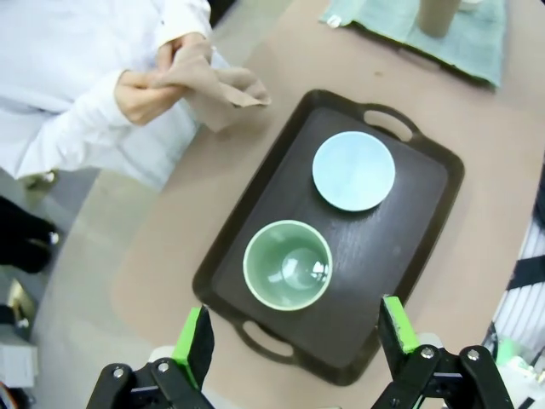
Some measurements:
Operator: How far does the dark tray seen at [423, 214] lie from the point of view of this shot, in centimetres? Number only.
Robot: 43.1
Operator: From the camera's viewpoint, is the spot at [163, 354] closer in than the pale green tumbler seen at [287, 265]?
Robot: Yes
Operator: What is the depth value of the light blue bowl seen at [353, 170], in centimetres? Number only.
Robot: 41.0
